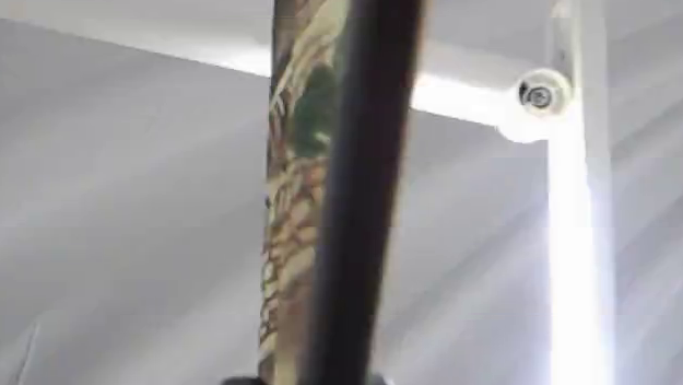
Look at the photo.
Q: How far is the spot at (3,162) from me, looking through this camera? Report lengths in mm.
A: 1222
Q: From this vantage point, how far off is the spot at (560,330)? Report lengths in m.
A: 0.329
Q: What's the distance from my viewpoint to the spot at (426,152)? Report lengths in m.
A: 1.253
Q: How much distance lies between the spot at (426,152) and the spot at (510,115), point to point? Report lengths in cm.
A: 92.0
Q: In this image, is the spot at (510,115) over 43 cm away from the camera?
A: No.
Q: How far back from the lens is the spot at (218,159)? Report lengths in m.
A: 1.258
